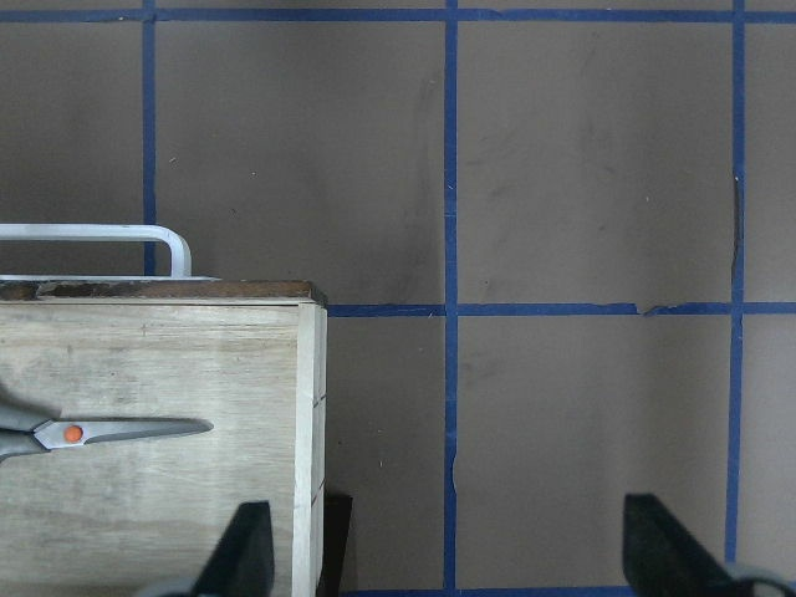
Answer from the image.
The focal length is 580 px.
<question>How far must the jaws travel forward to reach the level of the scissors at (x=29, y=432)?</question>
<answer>about 18.2 centimetres</answer>
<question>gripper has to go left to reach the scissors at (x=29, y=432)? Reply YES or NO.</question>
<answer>YES</answer>
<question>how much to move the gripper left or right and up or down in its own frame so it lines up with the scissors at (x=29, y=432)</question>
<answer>left 23.8 centimetres, down 4.1 centimetres</answer>
